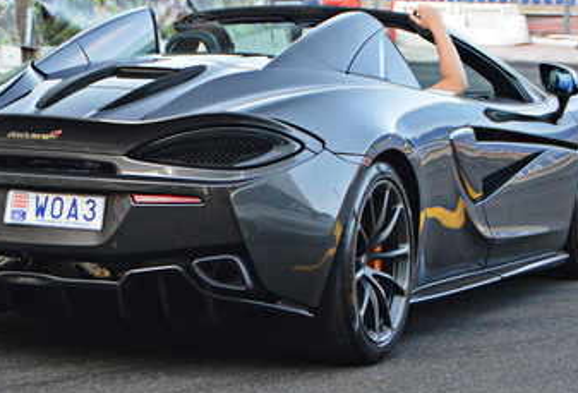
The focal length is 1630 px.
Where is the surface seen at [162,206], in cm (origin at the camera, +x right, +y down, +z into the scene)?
(-38, 3, 488)

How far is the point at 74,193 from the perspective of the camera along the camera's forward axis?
496cm

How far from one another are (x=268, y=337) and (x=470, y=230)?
0.93m

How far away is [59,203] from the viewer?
4968 millimetres

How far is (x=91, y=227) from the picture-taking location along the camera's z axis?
4933mm

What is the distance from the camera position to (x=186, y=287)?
497 centimetres

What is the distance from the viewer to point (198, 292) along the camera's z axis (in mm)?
4982

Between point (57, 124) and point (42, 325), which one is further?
point (42, 325)

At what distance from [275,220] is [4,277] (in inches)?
34.3

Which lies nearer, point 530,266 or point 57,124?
point 57,124

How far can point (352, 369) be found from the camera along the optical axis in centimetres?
531

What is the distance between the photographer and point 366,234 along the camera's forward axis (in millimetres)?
5336

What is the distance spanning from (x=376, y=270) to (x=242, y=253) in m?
0.69

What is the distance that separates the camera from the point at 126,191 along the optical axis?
4.89m

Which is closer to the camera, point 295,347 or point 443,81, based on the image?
point 295,347

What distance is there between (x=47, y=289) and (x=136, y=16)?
1.66 m

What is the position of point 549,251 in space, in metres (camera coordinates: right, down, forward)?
(1.09, 0.23, 6.92)

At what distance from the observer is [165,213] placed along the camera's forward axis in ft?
16.0

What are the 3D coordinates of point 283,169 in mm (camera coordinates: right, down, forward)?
(-16, -83, 4937)

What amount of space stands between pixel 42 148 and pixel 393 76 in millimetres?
1464

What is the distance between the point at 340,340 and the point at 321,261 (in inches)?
11.8
